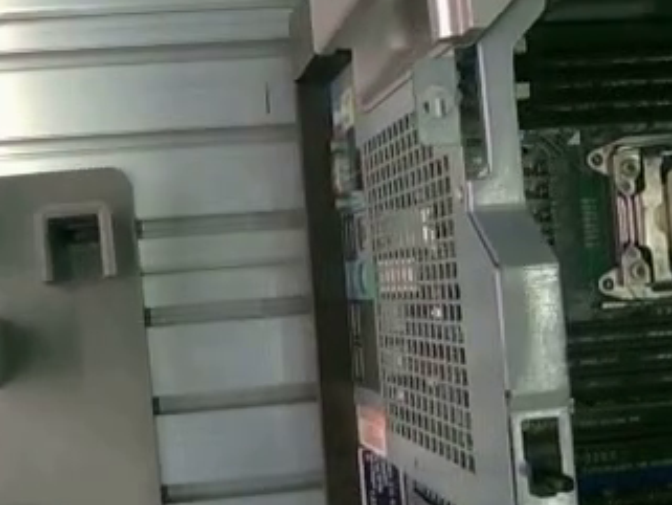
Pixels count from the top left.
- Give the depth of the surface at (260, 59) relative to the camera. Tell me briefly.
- Estimated at 38.1 cm.
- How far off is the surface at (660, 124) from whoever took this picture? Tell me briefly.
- Estimated at 40.3 cm.
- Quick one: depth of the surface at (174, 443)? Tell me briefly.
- Close to 36.3 cm.
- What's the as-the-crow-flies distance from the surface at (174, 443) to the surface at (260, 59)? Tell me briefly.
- It's about 17.8 cm.
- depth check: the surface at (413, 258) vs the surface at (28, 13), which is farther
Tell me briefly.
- The farther one is the surface at (28, 13).
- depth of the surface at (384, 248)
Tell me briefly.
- Estimated at 31.5 cm.
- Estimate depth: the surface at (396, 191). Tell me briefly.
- The camera is 29.4 cm from the surface at (396, 191).
